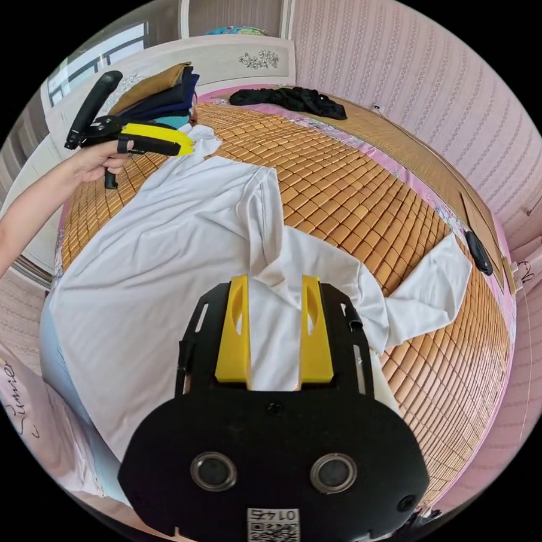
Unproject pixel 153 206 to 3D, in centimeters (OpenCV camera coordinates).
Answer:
(-25.3, -13.9, 29.8)

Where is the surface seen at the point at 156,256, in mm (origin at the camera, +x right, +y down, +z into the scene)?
(-198, -27, 253)

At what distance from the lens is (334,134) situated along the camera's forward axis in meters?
0.494

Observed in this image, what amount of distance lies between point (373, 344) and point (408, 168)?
0.699 m

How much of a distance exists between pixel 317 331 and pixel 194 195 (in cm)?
35.1

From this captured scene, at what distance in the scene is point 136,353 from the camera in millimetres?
188

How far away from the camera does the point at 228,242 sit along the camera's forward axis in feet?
0.869

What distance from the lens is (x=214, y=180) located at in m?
0.326

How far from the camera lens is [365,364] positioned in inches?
2.29

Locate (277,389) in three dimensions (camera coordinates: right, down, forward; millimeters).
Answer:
(8, 149, 182)

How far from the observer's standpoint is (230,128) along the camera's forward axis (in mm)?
461

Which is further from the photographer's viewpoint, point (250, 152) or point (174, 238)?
point (250, 152)

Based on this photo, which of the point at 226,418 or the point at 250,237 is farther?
the point at 250,237

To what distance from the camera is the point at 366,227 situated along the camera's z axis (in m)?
0.290

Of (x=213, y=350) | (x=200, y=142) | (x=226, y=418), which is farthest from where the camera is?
(x=200, y=142)

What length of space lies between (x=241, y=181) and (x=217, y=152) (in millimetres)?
175

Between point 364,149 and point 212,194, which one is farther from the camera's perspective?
point 364,149

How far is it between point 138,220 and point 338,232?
0.401 metres

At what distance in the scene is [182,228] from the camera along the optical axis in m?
0.276

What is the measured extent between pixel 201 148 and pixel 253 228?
1.050 ft

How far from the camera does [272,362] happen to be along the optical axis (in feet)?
0.628

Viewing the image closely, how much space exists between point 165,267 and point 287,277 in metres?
0.197

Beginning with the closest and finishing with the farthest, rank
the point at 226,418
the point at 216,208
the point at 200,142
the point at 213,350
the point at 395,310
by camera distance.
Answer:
the point at 226,418
the point at 213,350
the point at 395,310
the point at 216,208
the point at 200,142
